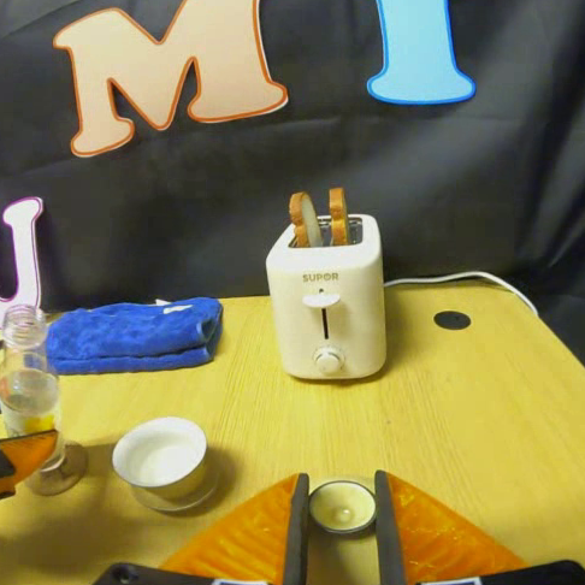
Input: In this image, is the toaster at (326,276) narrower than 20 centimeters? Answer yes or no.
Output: yes
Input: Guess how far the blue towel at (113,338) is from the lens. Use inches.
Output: approximately 20.8 inches
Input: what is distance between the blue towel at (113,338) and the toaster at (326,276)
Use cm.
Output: approximately 38.2 centimeters
